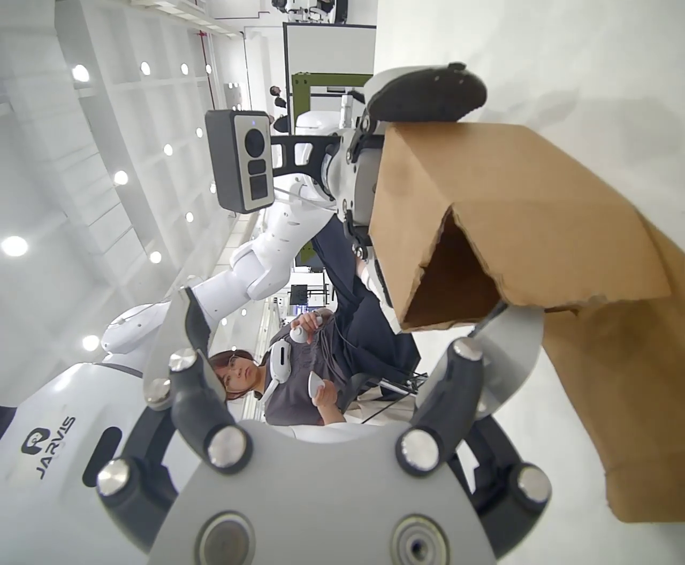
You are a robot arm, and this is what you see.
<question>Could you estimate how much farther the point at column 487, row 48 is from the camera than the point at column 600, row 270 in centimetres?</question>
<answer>about 9.1 centimetres</answer>
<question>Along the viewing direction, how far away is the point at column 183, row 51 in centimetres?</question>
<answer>about 571.4 centimetres</answer>
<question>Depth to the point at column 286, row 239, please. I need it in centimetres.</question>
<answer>about 40.5 centimetres</answer>
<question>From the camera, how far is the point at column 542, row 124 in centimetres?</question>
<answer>about 12.7 centimetres</answer>
